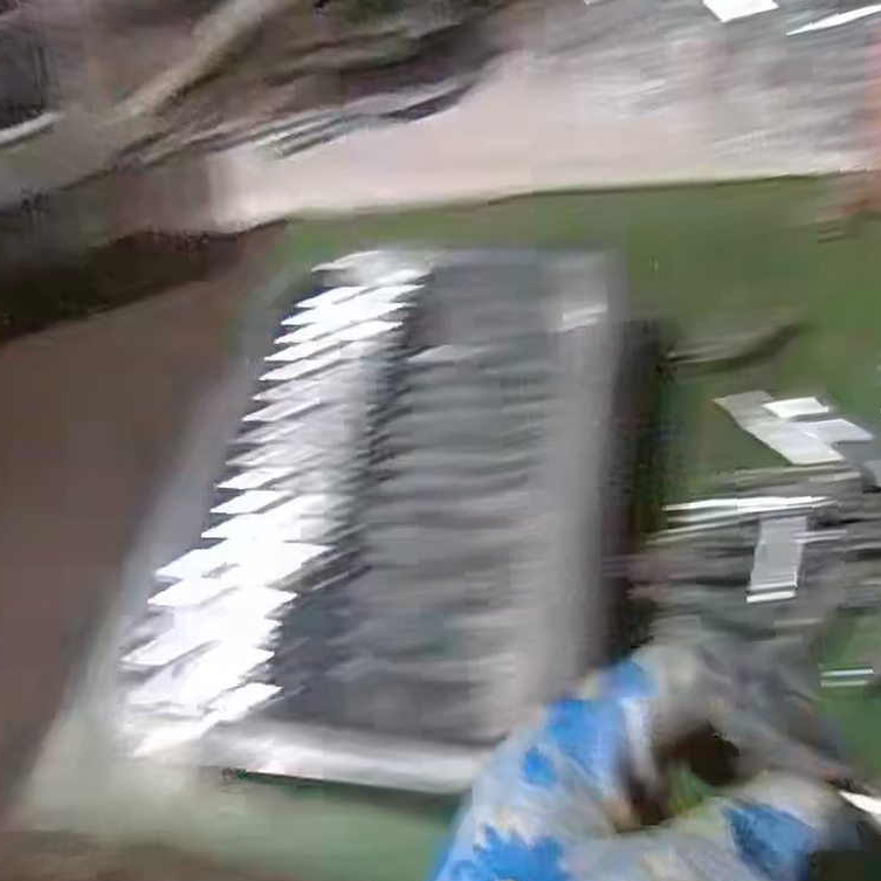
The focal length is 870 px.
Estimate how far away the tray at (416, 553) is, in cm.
39.0
